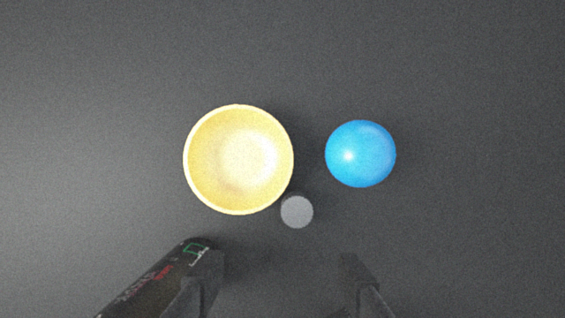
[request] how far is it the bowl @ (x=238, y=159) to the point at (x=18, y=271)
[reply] 24.1 cm.
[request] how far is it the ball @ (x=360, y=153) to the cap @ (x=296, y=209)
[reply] 7.2 cm.
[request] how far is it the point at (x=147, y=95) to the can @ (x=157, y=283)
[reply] 17.0 cm.
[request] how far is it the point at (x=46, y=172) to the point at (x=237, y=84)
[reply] 20.4 cm.
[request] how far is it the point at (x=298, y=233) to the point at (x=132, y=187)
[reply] 16.7 cm.
